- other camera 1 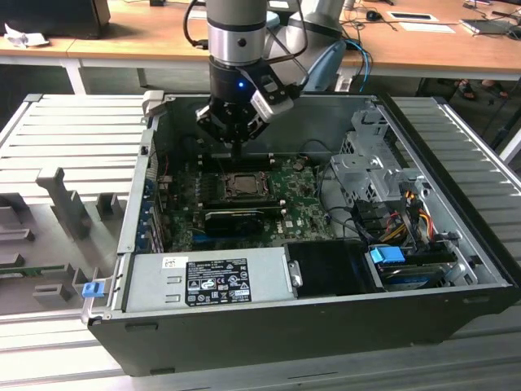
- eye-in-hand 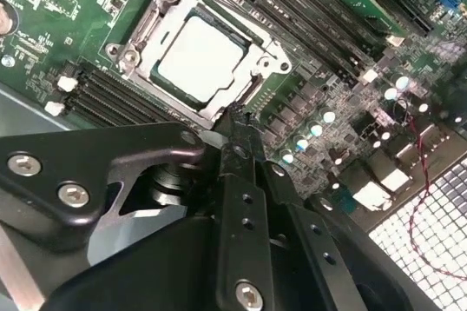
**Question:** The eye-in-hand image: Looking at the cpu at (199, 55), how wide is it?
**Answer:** 42 millimeters.

